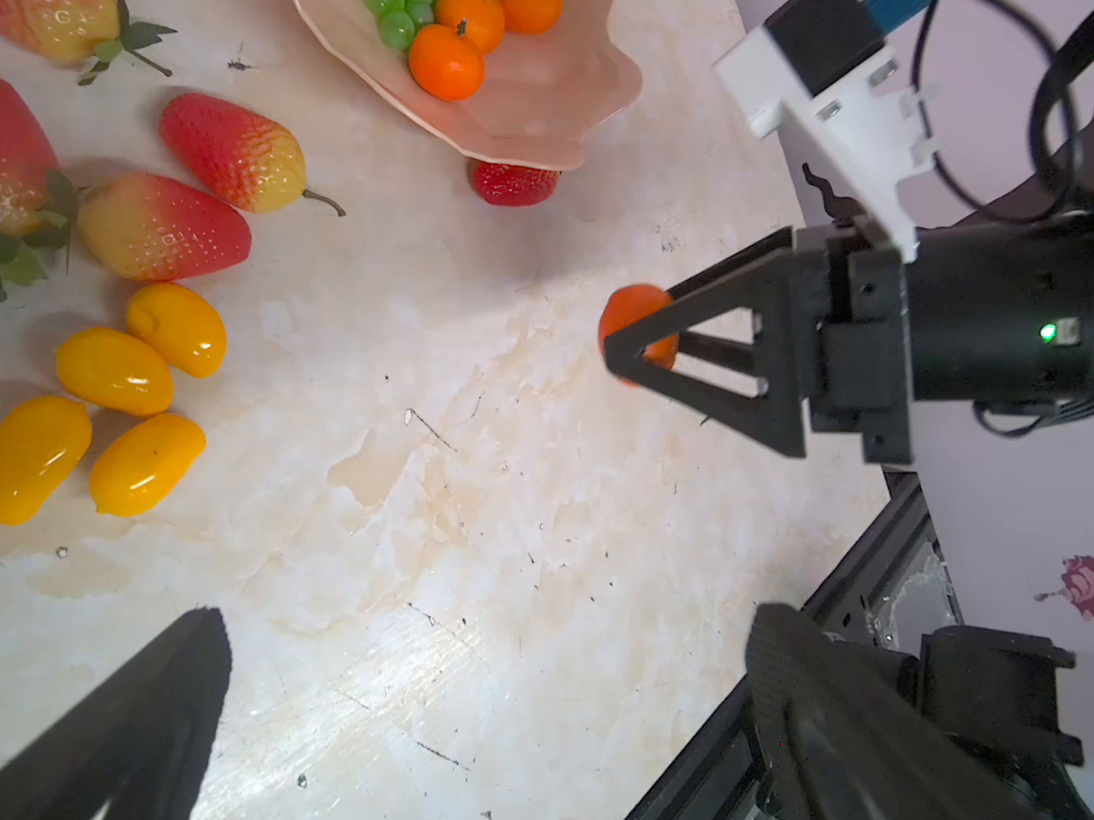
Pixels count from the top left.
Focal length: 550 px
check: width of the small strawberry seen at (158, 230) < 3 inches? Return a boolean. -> true
